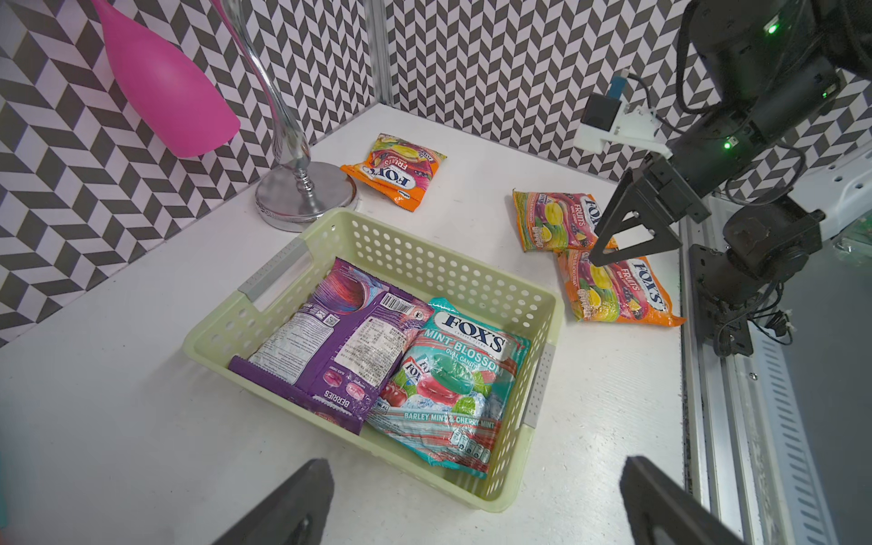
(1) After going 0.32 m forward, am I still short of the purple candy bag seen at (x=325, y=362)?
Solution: No
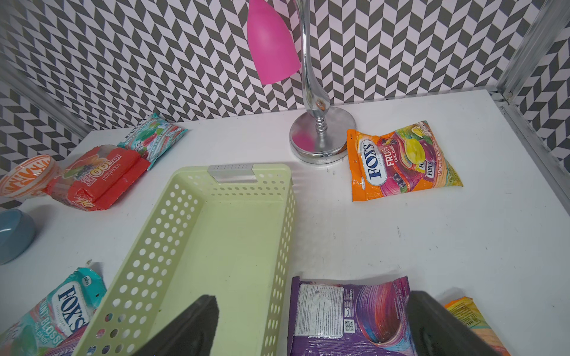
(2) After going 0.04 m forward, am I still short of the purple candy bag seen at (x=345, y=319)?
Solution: Yes
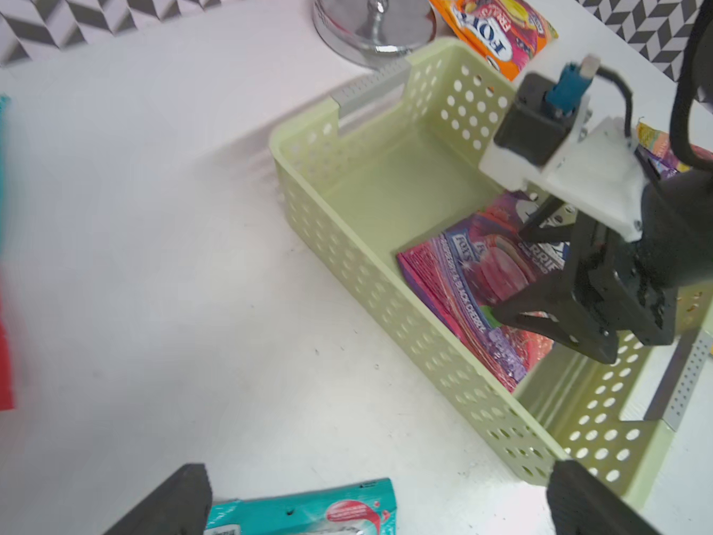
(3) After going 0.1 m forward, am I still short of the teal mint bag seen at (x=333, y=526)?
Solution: No
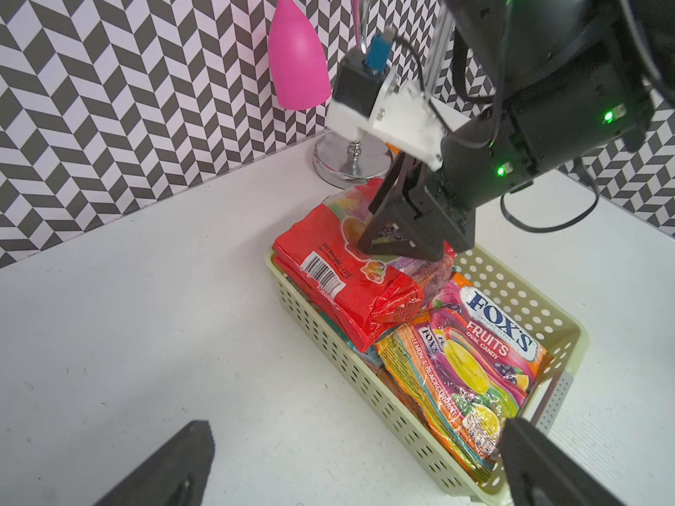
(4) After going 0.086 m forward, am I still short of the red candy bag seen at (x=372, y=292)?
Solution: Yes
